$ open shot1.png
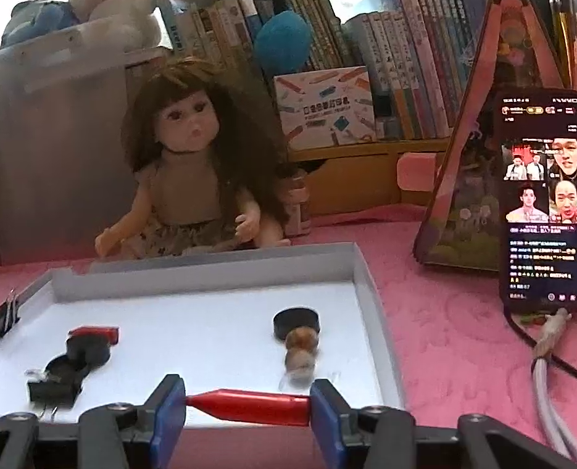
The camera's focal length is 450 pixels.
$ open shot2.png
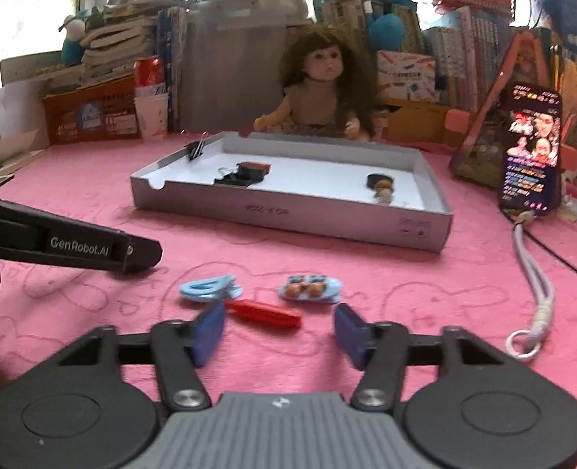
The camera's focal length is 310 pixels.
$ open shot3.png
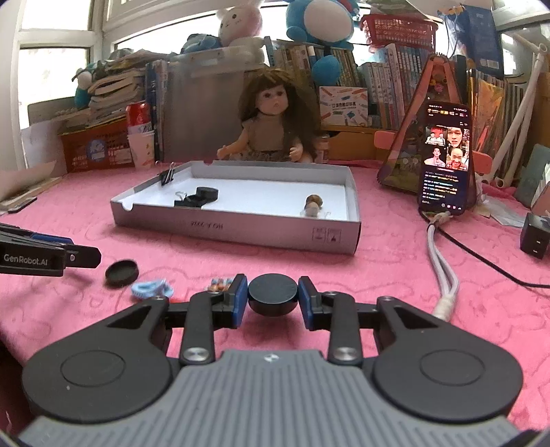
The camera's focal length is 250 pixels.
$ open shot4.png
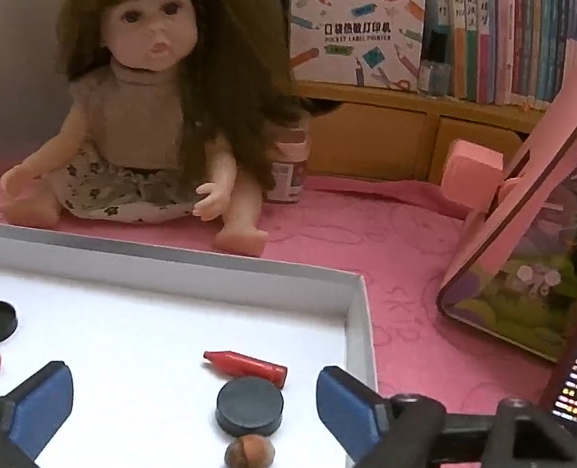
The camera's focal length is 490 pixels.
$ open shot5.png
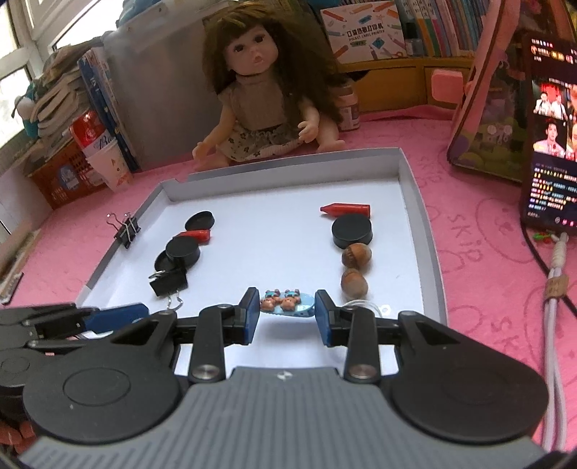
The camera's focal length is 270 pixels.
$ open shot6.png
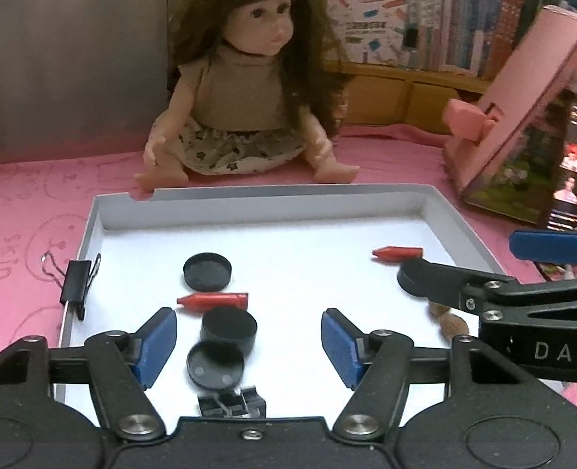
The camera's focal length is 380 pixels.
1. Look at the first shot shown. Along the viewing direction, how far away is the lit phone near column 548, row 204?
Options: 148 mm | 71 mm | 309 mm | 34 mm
309 mm
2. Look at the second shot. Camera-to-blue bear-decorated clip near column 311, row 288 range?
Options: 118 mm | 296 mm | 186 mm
186 mm
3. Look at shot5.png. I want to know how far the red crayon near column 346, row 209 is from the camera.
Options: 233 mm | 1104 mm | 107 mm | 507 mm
233 mm
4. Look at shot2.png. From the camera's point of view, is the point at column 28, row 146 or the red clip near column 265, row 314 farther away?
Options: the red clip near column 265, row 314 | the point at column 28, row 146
the point at column 28, row 146
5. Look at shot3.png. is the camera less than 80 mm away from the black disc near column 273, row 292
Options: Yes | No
No
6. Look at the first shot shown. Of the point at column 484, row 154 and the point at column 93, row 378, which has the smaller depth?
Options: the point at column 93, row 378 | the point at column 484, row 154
the point at column 93, row 378
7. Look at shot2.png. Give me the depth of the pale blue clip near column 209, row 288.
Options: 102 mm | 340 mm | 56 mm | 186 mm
186 mm
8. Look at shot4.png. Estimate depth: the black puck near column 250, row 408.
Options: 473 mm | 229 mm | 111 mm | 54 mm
229 mm
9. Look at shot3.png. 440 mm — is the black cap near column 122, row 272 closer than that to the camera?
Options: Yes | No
Yes
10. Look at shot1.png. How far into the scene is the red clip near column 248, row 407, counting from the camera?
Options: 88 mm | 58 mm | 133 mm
133 mm
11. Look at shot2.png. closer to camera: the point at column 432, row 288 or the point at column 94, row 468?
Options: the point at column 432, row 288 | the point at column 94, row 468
the point at column 94, row 468
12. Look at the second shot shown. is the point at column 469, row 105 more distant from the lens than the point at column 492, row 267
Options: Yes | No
Yes
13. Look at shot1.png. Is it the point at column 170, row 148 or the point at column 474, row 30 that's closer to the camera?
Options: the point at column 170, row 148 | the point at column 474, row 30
the point at column 170, row 148
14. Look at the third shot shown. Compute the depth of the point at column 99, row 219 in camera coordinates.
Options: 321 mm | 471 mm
321 mm
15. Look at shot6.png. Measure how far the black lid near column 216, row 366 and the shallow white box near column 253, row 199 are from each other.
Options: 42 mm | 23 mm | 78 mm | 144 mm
144 mm
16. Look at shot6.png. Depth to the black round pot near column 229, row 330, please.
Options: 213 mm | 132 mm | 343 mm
213 mm
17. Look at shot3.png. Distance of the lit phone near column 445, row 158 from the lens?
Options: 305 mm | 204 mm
305 mm
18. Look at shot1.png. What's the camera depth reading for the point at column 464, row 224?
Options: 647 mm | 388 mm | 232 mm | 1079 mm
388 mm
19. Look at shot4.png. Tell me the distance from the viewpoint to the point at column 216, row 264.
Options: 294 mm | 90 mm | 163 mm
294 mm
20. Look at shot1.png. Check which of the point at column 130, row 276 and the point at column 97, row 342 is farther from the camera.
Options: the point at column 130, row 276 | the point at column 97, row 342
the point at column 130, row 276
